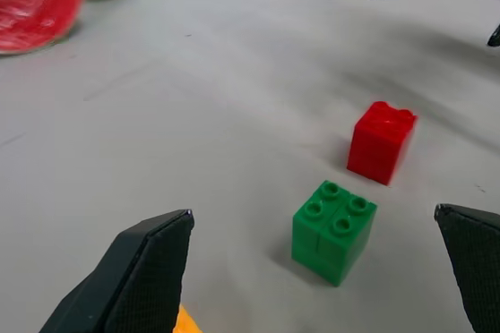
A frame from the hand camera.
### Width of the red cube near column 383, row 132 greater than 1.6cm?
yes

### Out of the green cube near column 331, row 226 and the red cube near column 383, row 132, which is closer in?
green cube

### Give an estimate of the overall length of the red cube near column 383, row 132. I need it in cm. No need to be exact.
5

